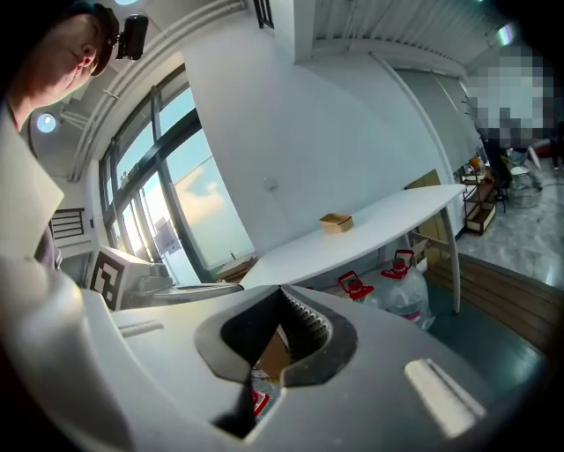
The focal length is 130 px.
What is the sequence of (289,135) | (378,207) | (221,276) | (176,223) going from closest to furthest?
(378,207), (221,276), (289,135), (176,223)

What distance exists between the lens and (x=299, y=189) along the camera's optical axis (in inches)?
40.88

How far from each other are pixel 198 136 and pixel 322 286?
2.10m

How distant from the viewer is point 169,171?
147.2cm

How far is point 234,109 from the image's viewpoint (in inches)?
39.09

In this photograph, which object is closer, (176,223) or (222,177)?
(222,177)

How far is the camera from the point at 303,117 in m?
0.96

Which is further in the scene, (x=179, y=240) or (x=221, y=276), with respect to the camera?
(x=179, y=240)

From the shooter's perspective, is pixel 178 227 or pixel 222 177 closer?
pixel 222 177

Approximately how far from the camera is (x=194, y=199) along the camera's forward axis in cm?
146.3

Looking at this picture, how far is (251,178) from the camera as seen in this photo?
1062 millimetres

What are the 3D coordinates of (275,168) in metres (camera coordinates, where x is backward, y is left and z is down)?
(-1.036, 0.060, -0.451)

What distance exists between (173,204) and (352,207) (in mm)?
2066

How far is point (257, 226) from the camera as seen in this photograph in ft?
3.60

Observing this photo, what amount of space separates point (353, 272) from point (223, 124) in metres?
1.58

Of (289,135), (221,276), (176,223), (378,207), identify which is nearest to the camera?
(378,207)

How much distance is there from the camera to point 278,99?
0.95 meters

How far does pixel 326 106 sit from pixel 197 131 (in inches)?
61.78

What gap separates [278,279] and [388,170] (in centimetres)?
125.2

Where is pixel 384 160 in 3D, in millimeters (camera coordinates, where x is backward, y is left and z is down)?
(-942, -901, -560)

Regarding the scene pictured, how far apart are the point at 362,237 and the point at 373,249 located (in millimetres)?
106

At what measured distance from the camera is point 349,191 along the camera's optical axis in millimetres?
1001

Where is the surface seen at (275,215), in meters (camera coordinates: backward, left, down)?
(-1.078, 0.060, -0.063)
